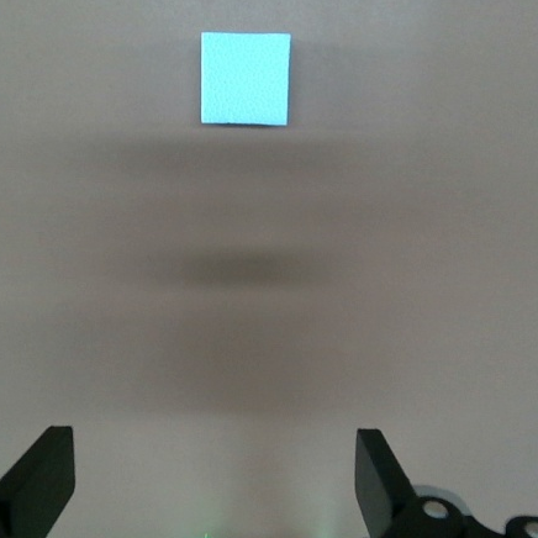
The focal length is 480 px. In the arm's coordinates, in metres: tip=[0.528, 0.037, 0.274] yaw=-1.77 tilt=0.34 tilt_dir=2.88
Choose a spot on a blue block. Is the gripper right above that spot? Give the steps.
Blue block: at (244, 66)
Spot straight below the gripper: (240, 195)
Error right in the image ≈ 0.007 m
Error up in the image ≈ 0.108 m
Image right, in the arm's axes = (cos(yaw), sin(yaw)) = (cos(-1.77), sin(-1.77)) = (-0.198, -0.980)
Image up, in the arm's axes = (-sin(yaw), cos(yaw)) = (0.980, -0.198)
Move = error right × image right + error up × image up = 0.007 × (-0.198, -0.980) + 0.108 × (0.980, -0.198) = (0.104, -0.028) m
New position = tip + move = (0.528, 0.037) + (0.104, -0.028) = (0.632, 0.009) m
Distance to move = √(0.104² + (-0.028)²) = 0.108 m
Lined up (within 0.02 m)? 0.108 ≥ 0.02, so no
